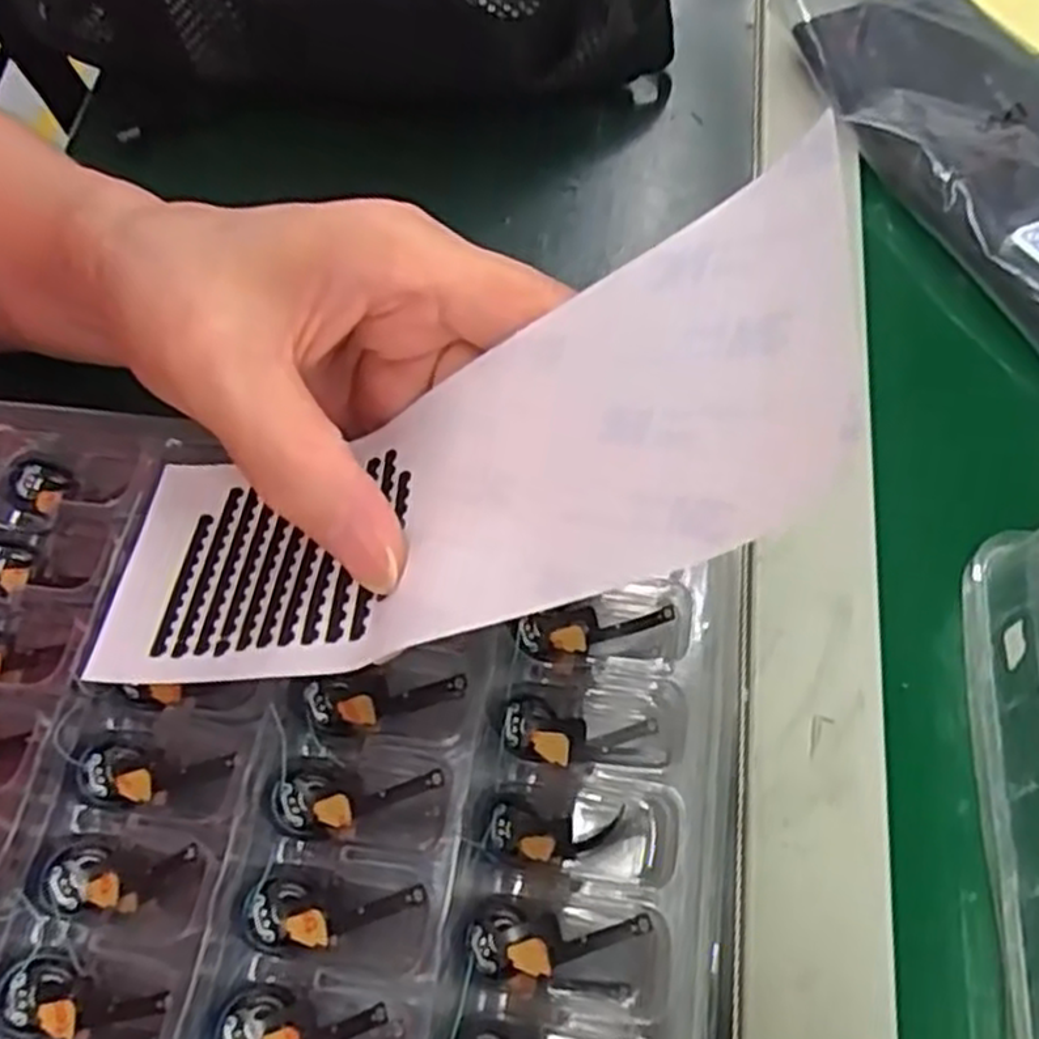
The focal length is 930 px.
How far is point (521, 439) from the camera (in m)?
0.171
